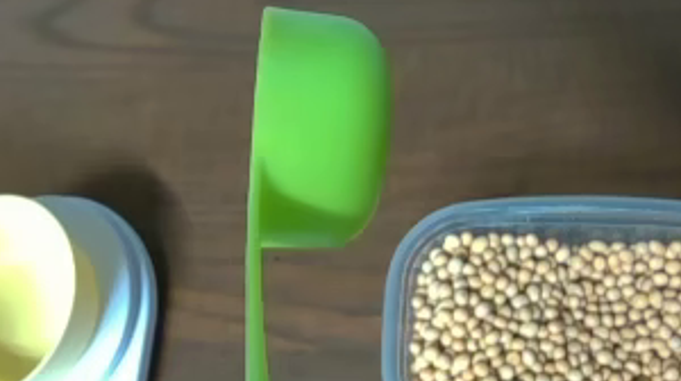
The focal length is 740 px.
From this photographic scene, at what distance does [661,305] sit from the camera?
0.342m

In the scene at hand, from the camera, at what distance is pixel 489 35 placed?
1.522 ft

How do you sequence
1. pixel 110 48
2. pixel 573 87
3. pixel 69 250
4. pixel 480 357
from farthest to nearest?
pixel 110 48
pixel 573 87
pixel 69 250
pixel 480 357

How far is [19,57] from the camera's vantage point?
55.8 centimetres

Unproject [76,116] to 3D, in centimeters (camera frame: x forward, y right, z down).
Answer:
(52.2, -19.3, -5.4)

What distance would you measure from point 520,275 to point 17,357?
290 mm

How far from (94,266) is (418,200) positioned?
0.195 meters

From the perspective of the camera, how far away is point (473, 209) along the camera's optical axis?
1.137 ft

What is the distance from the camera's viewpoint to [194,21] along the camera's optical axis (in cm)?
52.7

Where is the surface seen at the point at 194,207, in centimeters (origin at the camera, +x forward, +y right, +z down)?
(47.0, -9.5, 1.1)

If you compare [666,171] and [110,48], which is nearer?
[666,171]

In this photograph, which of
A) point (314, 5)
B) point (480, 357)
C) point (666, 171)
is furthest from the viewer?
point (314, 5)

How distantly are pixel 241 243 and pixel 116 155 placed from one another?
12.0 cm

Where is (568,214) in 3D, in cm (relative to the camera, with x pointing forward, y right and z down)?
(34.0, 9.9, 1.1)

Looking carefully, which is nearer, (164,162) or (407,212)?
(407,212)

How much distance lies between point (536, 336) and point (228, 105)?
10.08 inches

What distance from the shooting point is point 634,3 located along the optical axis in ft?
1.473

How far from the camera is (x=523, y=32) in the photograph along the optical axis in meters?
0.459

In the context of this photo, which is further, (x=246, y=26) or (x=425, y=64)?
(x=246, y=26)

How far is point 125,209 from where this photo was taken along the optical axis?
0.482m

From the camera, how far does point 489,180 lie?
1.413 ft

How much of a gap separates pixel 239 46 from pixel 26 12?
201 millimetres

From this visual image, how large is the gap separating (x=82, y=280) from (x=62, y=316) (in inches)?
0.96
